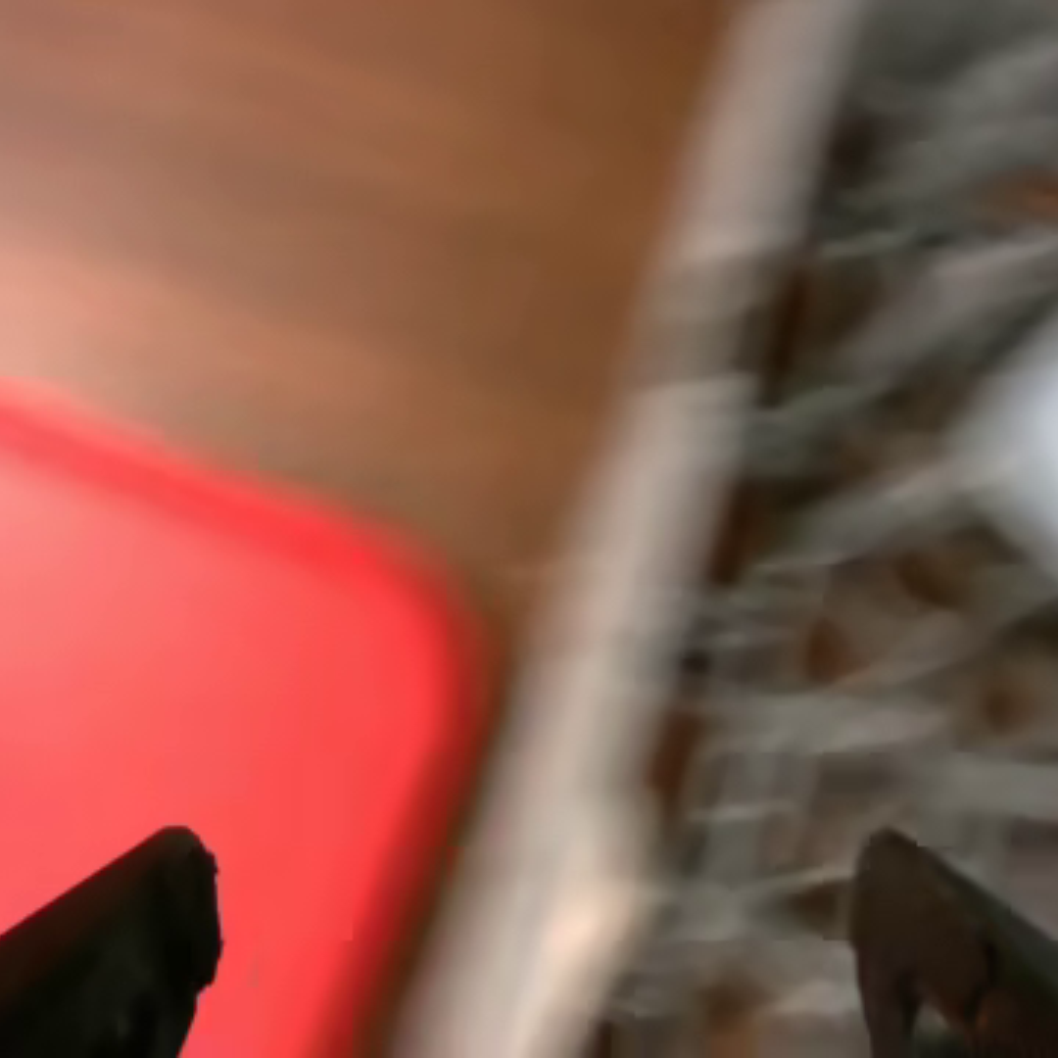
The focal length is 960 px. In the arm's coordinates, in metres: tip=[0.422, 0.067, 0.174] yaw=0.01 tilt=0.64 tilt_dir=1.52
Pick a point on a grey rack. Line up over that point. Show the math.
Grey rack: pixel (615, 706)
Going straight down, the gripper lands at: (508, 781)
Error right in the picture ≈ 0.027 m
Error up in the picture ≈ 0.021 m
Picture right, in the arm's axes = (cos(yaw), sin(yaw)) = (cos(0.01), sin(0.01)) = (1.000, 0.010)
Picture up, in the arm's axes = (-sin(yaw), cos(yaw)) = (-0.010, 1.000)
Move = error right · picture right + error up · picture up = 0.027 · (1.000, 0.010) + 0.021 · (-0.010, 1.000) = (0.027, 0.021) m
Goal = tip + move = (0.422, 0.067) + (0.027, 0.021) = (0.449, 0.088) m
Length of the move = √(0.027² + 0.021²) = 0.034 m
Lined up to begin with (within 0.02 m)? 0.034 ≥ 0.02, so no
